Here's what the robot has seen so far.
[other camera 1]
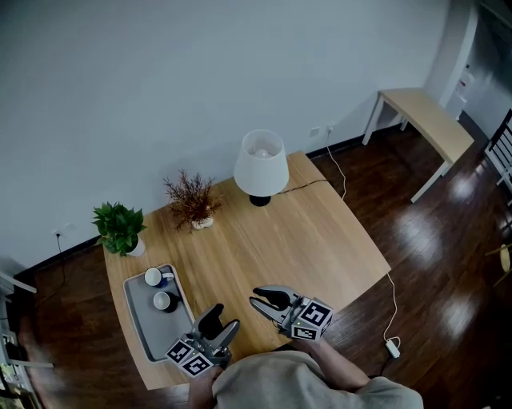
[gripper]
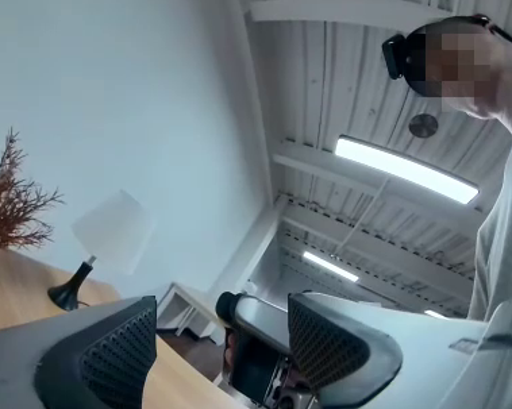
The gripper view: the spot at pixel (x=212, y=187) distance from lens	6ft
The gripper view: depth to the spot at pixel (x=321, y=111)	7ft
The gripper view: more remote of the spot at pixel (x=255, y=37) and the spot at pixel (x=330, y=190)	the spot at pixel (x=330, y=190)
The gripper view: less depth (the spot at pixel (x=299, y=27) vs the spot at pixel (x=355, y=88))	the spot at pixel (x=299, y=27)
